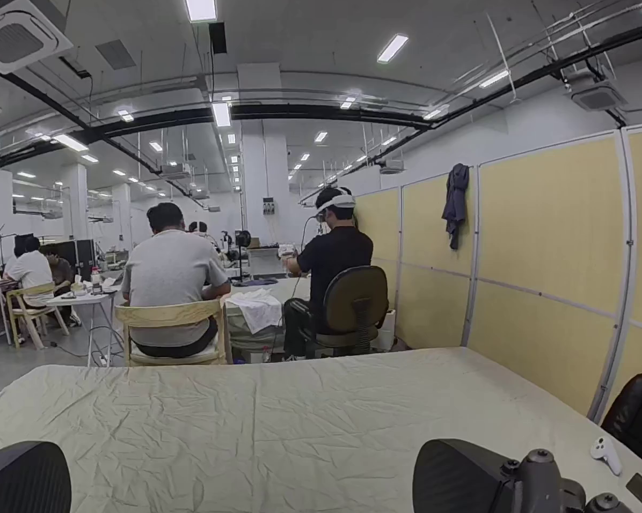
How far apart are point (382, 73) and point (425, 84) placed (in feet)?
4.24

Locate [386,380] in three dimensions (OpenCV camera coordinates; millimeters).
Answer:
(246, 422, 1003)

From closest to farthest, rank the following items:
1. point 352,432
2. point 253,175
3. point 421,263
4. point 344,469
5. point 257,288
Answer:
point 344,469 → point 352,432 → point 421,263 → point 257,288 → point 253,175

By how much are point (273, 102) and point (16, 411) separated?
22.787 feet

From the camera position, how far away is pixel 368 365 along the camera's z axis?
114.0cm

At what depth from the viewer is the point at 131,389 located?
827mm

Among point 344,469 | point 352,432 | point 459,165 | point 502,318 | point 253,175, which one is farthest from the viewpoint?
point 253,175

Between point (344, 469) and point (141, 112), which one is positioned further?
point (141, 112)

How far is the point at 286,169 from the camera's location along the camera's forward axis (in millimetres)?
6754

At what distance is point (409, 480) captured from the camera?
52.4 cm

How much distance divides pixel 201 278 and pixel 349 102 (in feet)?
21.46

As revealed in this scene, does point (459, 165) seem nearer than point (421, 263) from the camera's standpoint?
Yes

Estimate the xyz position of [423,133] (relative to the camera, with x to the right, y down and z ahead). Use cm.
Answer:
(291.8, -333.4, 780.4)

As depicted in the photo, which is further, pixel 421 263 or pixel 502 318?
pixel 421 263

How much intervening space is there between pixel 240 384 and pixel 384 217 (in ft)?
7.68

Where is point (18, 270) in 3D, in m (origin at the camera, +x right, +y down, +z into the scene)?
(-3.078, 0.034, 2.053)

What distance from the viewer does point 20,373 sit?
1.53 metres

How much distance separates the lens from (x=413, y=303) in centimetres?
242.4

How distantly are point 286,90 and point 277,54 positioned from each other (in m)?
0.95

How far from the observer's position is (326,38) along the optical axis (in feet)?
18.22

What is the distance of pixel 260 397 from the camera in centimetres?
87.0

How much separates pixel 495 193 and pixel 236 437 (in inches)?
67.73

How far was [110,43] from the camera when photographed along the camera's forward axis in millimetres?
4054
